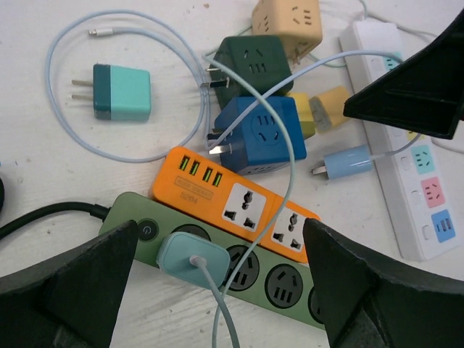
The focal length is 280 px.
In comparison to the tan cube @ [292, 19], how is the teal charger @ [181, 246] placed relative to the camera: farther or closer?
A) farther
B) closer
B) closer
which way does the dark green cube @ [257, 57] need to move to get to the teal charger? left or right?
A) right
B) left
B) left
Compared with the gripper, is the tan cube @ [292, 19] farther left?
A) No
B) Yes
A) No
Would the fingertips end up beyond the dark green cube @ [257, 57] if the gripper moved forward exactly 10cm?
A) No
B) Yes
A) No
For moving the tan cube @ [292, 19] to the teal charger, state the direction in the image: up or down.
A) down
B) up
A) down
